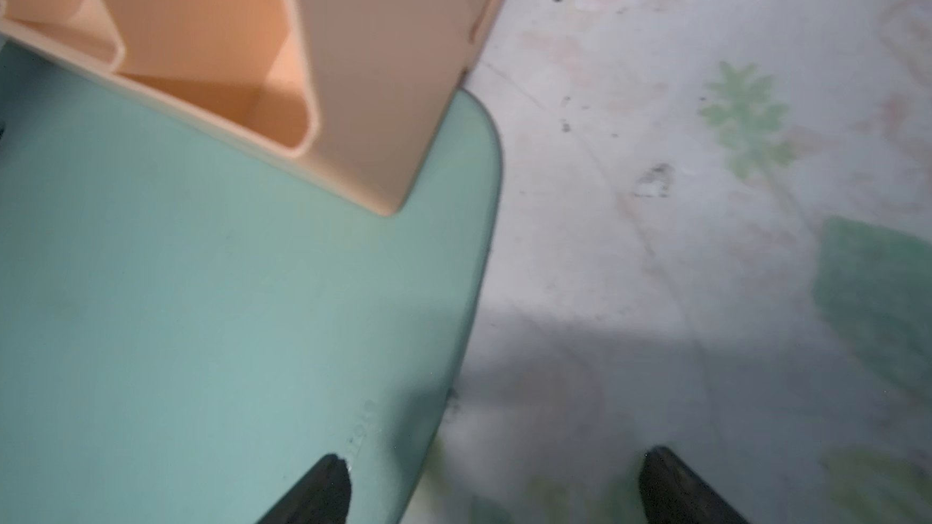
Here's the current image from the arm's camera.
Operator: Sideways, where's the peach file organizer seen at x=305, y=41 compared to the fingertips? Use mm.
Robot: 38 mm left
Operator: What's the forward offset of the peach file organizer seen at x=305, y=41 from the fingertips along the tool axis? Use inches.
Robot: Roughly 1.0 in
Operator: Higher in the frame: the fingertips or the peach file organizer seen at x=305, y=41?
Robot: The peach file organizer seen at x=305, y=41
